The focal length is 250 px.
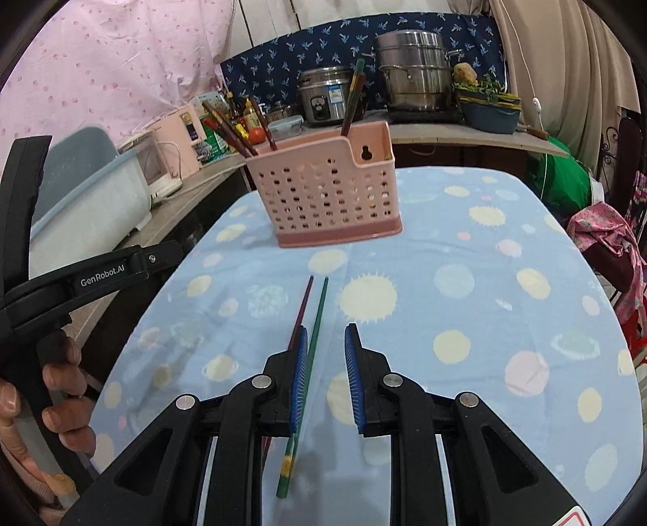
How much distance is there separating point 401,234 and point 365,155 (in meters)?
0.12

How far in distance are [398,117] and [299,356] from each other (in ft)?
2.97

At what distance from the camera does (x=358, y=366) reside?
8.8 centimetres

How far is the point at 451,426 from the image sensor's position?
0.200 ft

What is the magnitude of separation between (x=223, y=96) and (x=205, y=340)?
1.38 meters

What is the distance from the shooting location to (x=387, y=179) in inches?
11.19

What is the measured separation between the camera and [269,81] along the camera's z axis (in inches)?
39.78

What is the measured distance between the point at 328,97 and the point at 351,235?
76.2 centimetres

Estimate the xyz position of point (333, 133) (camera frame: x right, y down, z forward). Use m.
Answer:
(0.011, -0.186, 0.301)

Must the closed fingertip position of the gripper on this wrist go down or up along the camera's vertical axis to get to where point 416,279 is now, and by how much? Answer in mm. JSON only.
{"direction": "up", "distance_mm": 28}

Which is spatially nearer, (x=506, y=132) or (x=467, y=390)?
(x=467, y=390)

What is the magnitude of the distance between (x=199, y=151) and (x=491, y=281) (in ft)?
3.23

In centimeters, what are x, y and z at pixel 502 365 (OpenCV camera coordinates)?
(15.3, 8.1, 16.5)

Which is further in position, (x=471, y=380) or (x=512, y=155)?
(x=512, y=155)

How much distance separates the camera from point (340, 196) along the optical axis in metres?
0.30

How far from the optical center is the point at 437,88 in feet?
2.07

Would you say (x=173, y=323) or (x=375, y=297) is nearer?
(x=375, y=297)

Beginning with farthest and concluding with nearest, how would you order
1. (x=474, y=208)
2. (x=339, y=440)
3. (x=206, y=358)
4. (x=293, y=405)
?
(x=474, y=208) → (x=206, y=358) → (x=339, y=440) → (x=293, y=405)

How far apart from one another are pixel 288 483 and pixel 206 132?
1002mm

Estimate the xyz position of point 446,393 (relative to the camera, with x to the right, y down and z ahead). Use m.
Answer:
(0.097, 0.097, 0.167)

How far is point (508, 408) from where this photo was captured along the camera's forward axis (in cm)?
13.7

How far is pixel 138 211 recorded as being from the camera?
427mm

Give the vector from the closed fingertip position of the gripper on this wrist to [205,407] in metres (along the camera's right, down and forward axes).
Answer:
(-0.041, 0.009, -0.061)

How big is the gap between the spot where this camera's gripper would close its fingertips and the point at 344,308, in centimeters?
13.2

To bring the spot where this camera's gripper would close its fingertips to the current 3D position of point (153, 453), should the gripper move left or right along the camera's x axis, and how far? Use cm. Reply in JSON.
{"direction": "left", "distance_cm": 4.9}

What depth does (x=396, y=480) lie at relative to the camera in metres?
0.04

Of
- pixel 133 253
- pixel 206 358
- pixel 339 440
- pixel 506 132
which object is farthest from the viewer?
pixel 506 132
